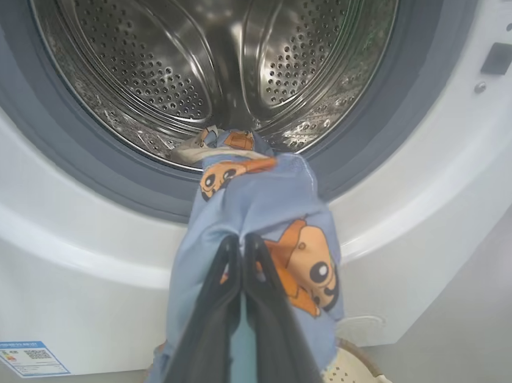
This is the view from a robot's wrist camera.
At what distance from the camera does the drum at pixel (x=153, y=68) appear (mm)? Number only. 532
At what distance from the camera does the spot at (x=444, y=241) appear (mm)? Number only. 332
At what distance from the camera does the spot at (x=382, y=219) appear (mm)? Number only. 314
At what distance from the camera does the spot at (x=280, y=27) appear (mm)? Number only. 515
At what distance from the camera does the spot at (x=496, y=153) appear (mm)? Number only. 265
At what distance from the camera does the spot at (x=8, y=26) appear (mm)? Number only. 182
